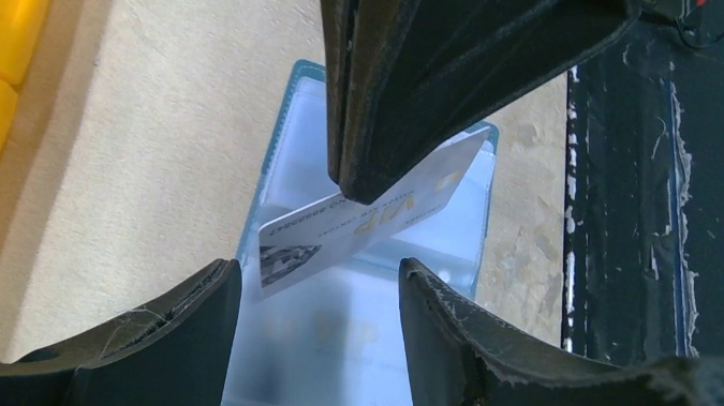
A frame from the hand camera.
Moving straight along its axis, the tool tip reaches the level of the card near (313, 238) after 0.007 metres.
